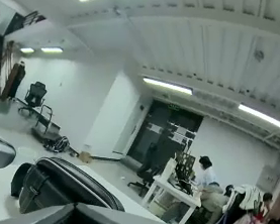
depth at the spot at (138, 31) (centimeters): 290
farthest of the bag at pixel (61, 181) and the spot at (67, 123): spot at (67, 123)
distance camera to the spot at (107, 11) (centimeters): 250
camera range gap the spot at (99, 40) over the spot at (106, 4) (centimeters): 133
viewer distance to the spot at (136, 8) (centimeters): 226
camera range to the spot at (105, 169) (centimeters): 362
